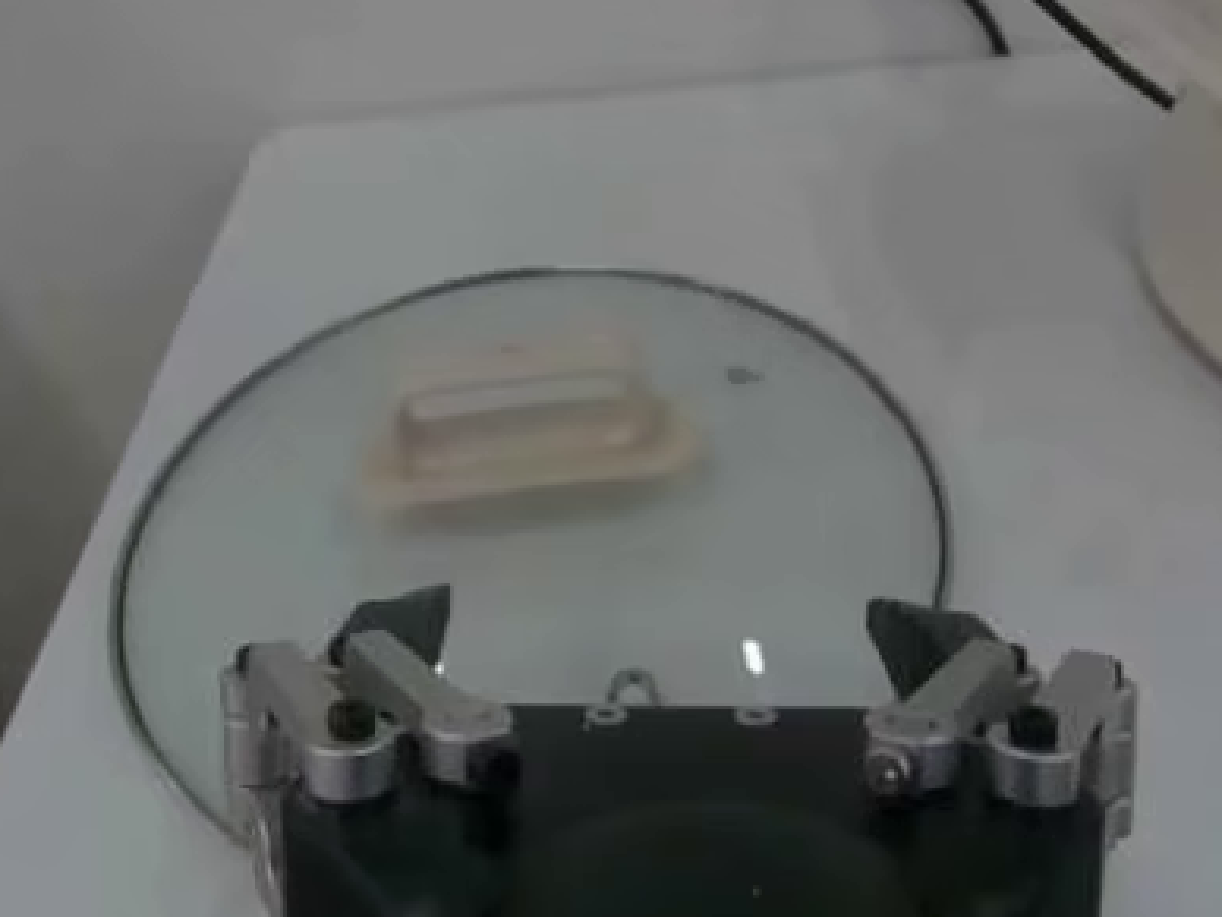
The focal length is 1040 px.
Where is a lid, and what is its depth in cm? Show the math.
Position in the image: (596, 445)
Opposite edges: (117, 580), (925, 449)
Apparent size = sqrt((925 - 117)**2 + (580 - 449)**2) = 819 px
Actual size ~ 28.2 cm
Depth = focal length * actual size / apparent size = 1040 * 28.2 / 819 = 35.8 cm
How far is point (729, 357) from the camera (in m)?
0.41
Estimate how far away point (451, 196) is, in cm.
53.7
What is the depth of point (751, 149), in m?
0.56
